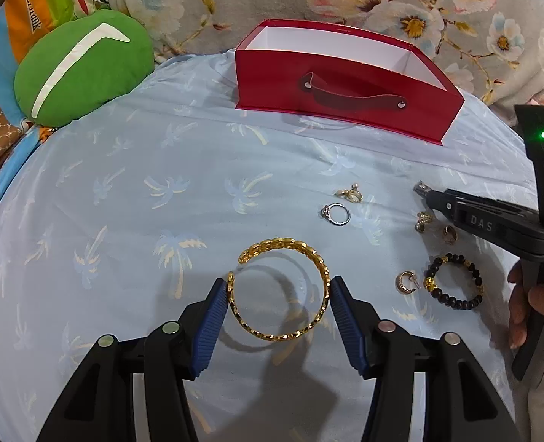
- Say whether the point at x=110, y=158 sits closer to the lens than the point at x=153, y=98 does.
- Yes
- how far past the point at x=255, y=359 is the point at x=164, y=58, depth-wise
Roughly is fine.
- 33 centimeters
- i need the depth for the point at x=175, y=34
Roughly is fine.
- 40 centimeters
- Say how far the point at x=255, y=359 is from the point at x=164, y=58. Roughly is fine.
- 66 centimeters
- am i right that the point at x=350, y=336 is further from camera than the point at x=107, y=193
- No
